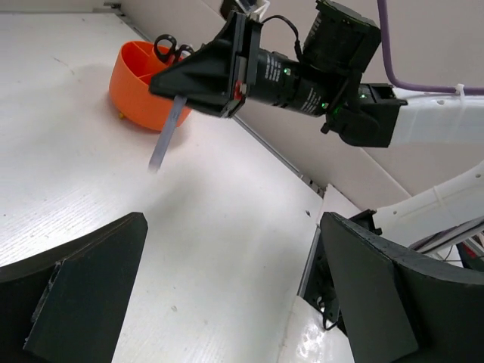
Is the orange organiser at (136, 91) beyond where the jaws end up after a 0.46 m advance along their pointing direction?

nope

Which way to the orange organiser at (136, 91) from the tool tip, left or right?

left

